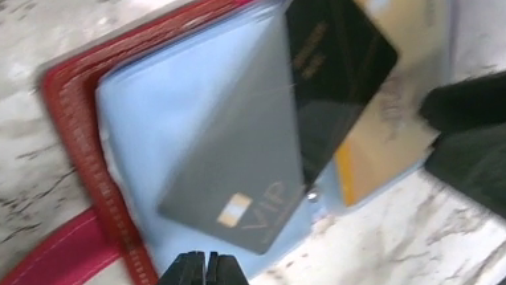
Operator: Using screen coordinates where y increases downward, is the dy needed to move a cursor from the gold card @ (399, 33) to the dark credit card @ (286, 114) positive or negative?
Robot: positive
Operator: If the gold card @ (399, 33) and the dark credit card @ (286, 114) were packed into a tray keeping their left-to-right order from the photo, which end would the dark credit card @ (286, 114) go in, right or left?
Robot: left
Operator: Which of the gold card @ (399, 33) or the dark credit card @ (286, 114) would a wiper moving downward from the image's top border reach sooner?
Robot: the gold card
Operator: Going sideways from the right border of the picture to the dark credit card @ (286, 114), would the path cross the gold card @ (399, 33)'s horizontal position?
Robot: yes
